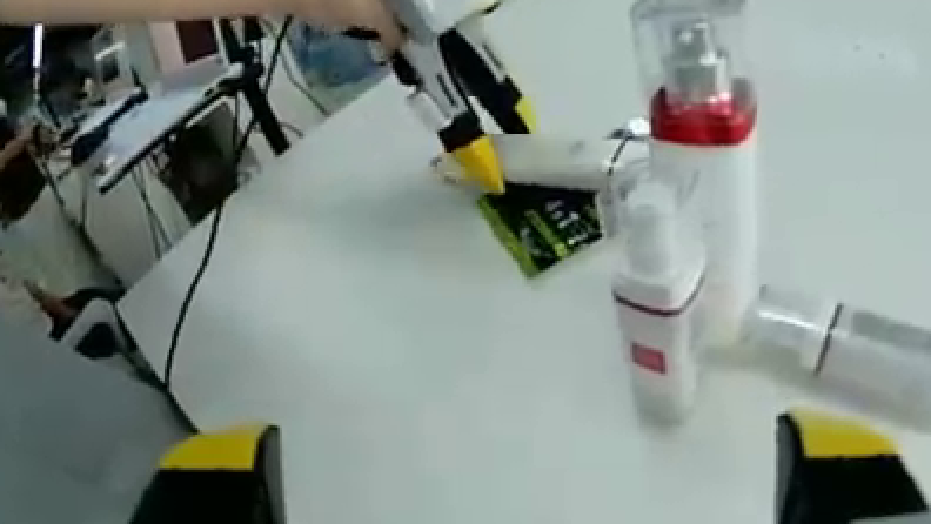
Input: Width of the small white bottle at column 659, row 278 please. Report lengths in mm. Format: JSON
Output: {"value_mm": 28}
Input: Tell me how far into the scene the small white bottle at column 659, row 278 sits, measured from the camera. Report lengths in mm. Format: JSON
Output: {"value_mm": 152}
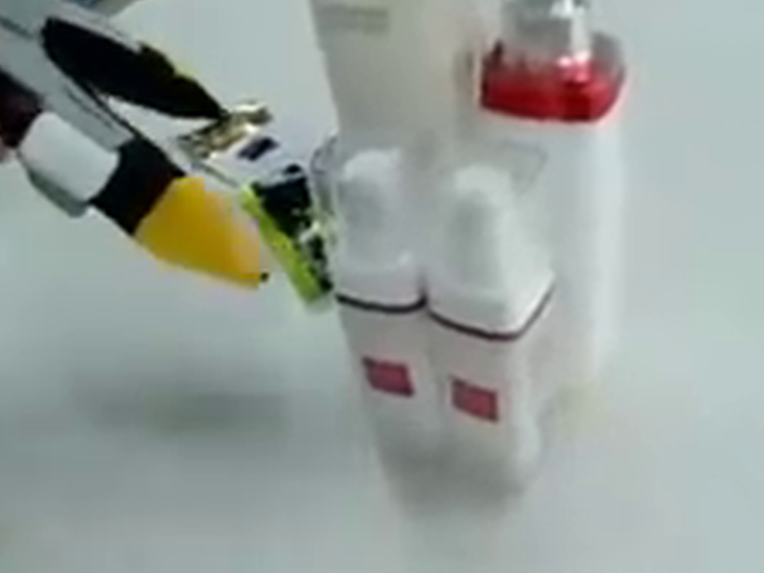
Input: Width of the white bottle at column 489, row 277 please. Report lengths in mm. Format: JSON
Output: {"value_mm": 29}
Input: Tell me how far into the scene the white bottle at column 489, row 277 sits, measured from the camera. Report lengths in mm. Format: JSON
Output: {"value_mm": 173}
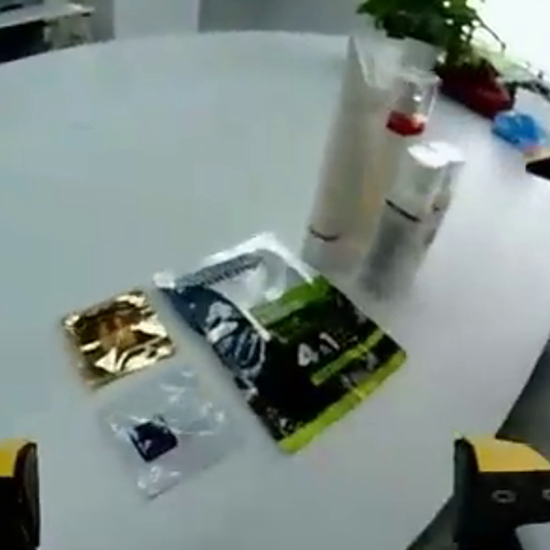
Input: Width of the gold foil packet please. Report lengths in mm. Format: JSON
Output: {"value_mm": 60}
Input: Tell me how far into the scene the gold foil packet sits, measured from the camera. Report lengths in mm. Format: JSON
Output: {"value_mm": 259}
